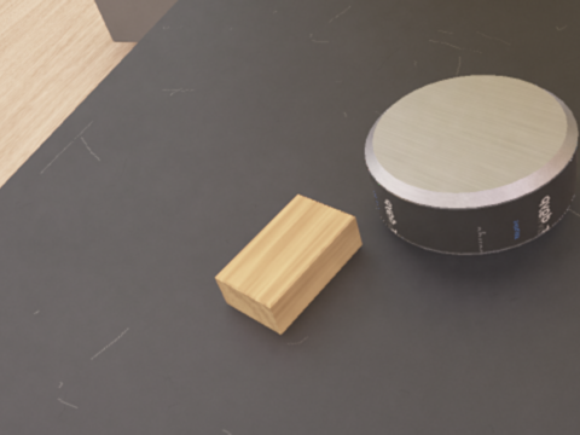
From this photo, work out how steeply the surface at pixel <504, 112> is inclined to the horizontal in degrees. 0
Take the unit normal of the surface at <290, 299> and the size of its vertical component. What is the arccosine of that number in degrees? 90
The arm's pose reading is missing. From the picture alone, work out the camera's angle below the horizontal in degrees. 42
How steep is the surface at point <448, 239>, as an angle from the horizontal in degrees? 90
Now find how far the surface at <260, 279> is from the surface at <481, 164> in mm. 99
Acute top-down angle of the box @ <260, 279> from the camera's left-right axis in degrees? 50
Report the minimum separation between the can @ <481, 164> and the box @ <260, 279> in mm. 13
